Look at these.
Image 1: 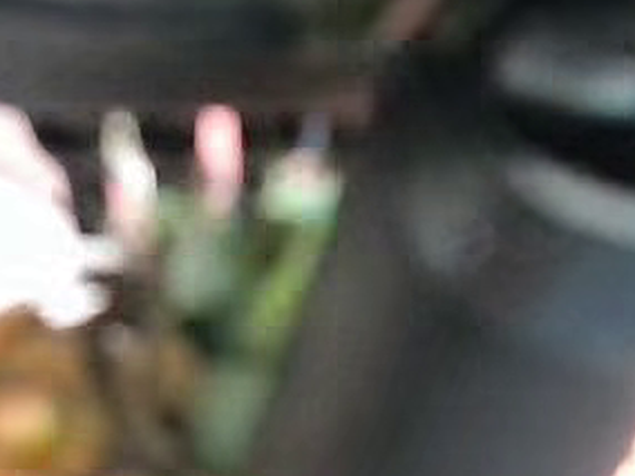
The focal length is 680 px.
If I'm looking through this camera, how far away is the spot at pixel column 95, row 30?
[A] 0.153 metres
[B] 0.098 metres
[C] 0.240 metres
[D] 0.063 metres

[D] 0.063 metres

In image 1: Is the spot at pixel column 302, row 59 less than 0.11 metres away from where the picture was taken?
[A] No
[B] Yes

[B] Yes

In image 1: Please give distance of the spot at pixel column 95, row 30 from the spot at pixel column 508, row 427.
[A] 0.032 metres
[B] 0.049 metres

[B] 0.049 metres

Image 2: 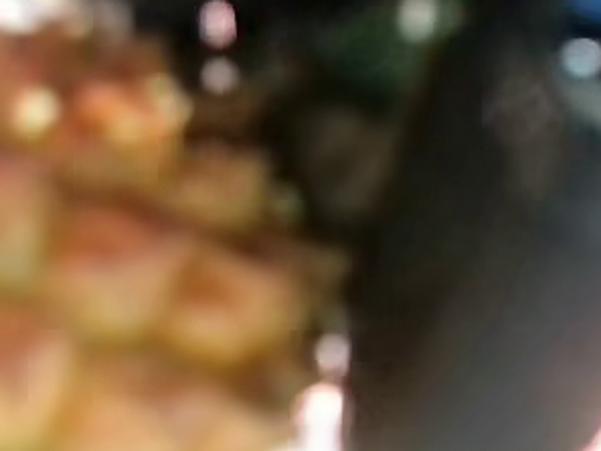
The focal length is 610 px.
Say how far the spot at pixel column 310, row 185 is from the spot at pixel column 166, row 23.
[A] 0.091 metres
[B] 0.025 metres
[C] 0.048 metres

[B] 0.025 metres

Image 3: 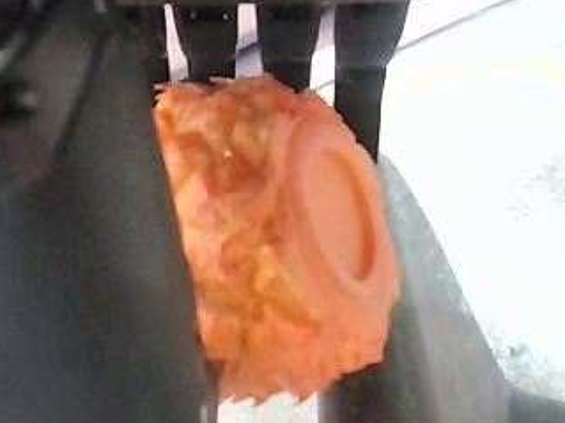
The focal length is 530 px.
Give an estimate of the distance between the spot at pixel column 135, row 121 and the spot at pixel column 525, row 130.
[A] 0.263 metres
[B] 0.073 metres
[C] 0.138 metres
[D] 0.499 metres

[C] 0.138 metres

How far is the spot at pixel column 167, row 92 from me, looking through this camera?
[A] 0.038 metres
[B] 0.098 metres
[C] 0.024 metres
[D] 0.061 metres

[B] 0.098 metres

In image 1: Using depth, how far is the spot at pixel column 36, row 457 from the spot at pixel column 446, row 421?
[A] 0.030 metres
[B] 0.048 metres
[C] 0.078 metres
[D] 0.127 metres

[C] 0.078 metres

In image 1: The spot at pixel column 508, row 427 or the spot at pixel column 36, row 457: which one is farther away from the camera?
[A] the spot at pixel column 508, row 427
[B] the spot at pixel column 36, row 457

[B] the spot at pixel column 36, row 457

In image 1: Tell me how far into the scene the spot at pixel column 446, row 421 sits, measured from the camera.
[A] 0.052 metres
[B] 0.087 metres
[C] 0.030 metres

[A] 0.052 metres

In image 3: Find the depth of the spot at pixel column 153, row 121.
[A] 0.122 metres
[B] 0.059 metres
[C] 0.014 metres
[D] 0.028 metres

[B] 0.059 metres

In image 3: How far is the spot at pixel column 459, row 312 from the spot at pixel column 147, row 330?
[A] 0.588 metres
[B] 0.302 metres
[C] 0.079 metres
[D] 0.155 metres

[C] 0.079 metres

